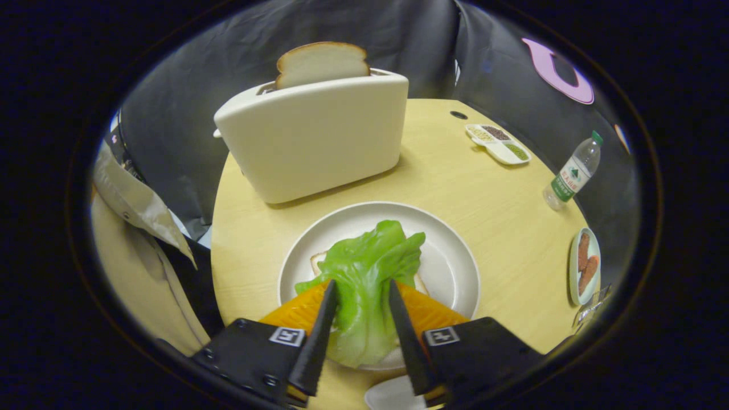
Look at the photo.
depth of the table seen at (x=501, y=205)	244mm
the plate seen at (x=455, y=267) distance to camera	179mm
3D dist the toaster seen at (x=313, y=134) to the table seen at (x=501, y=205)	287mm
distance from the plate seen at (x=455, y=267) to the surface at (x=290, y=179)	220mm
the surface at (x=218, y=174) camera depth	664mm
the toaster seen at (x=313, y=134) distance to camera	162mm
direct distance the leafy greens seen at (x=364, y=267)–the surface at (x=298, y=279)	83mm
distance the surface at (x=385, y=215) to the surface at (x=257, y=106)	181mm
